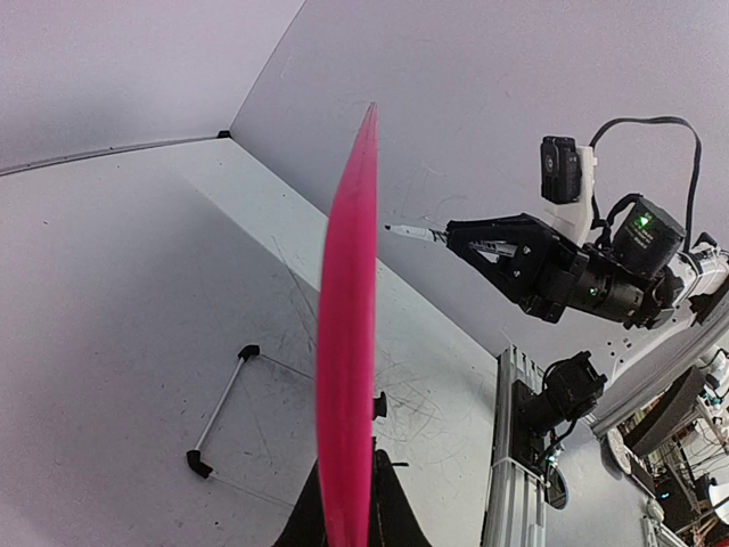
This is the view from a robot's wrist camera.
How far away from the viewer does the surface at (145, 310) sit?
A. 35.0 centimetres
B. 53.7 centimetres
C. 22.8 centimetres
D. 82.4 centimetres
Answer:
A. 35.0 centimetres
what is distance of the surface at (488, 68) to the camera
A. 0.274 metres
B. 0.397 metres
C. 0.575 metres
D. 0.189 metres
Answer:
C. 0.575 metres
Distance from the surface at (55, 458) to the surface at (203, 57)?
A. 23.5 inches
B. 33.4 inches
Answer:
A. 23.5 inches
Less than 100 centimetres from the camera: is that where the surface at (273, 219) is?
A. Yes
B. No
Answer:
A. Yes
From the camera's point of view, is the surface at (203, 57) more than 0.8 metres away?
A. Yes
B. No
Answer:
B. No
